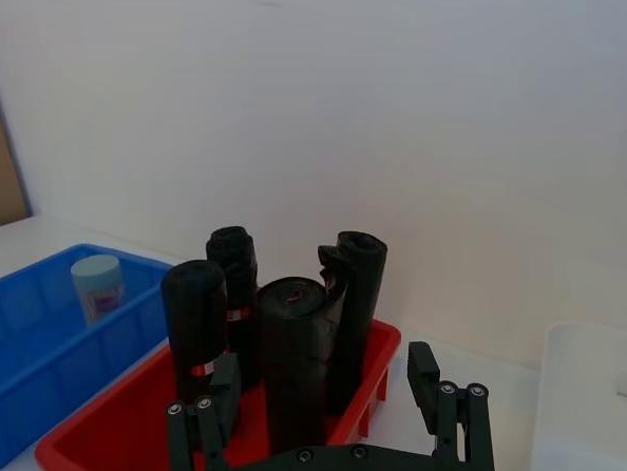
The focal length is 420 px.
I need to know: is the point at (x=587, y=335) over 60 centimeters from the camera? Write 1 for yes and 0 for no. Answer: 0
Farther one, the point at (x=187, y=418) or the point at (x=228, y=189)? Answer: the point at (x=228, y=189)
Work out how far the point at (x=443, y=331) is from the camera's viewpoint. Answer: 47.2 centimeters
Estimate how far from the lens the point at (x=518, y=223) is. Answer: 38.6 centimeters
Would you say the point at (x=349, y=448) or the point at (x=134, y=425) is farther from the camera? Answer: the point at (x=134, y=425)
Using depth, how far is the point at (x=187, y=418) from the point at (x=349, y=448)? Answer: 6.1 centimeters
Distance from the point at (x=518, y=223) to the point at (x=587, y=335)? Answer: 11.6 centimeters
